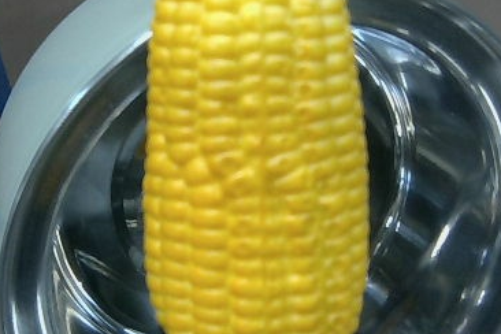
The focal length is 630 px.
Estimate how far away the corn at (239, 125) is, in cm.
12.3
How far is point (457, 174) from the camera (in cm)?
30.7
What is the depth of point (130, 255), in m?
0.325
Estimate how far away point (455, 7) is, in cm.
23.6
